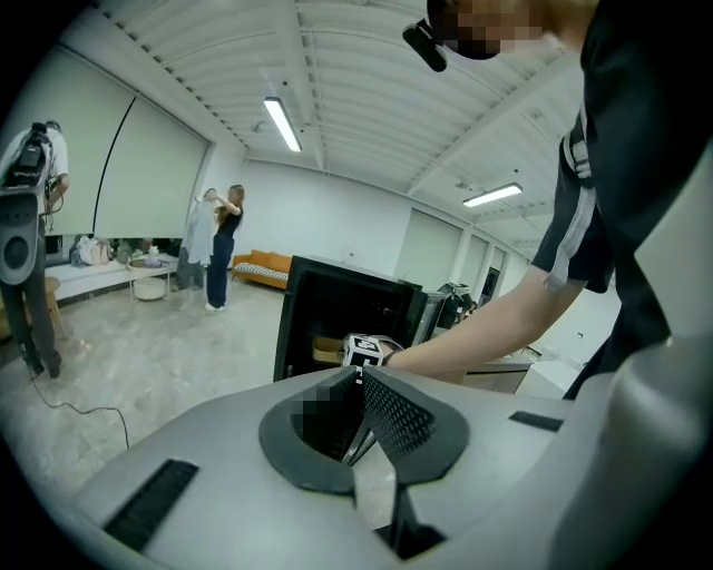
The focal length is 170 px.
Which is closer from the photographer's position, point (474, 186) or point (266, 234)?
point (474, 186)

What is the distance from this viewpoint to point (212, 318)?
1.654 metres

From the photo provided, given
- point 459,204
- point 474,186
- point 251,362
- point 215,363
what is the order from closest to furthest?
point 215,363 < point 251,362 < point 474,186 < point 459,204

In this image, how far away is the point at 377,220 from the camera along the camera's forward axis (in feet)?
12.380

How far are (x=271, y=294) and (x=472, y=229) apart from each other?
5166 mm

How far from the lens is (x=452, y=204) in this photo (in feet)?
11.817

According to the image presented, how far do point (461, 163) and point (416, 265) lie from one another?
2.483m

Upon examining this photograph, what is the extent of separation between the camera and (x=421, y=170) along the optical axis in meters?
2.748

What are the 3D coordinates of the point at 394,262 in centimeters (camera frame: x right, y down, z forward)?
(90.6, -51.9, 398.3)

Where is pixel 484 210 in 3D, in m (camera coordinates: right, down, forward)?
(3.017, -1.737, 3.279)

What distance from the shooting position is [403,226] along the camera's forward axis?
385.0 centimetres

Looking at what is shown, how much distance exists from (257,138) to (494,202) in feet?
16.590

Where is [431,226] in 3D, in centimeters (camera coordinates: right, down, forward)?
(187.9, -144.8, 394.0)

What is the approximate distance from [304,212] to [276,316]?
8.218ft

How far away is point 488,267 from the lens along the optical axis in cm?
411.4

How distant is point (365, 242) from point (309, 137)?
7.978 feet

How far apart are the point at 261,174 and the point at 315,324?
14.605 ft

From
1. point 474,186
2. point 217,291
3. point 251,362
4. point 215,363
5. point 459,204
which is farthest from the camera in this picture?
point 459,204

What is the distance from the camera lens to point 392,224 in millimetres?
3818

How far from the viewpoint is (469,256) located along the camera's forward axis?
4155 mm

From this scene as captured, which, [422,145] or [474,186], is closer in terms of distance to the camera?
[422,145]

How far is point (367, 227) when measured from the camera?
3784mm

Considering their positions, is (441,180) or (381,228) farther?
(381,228)
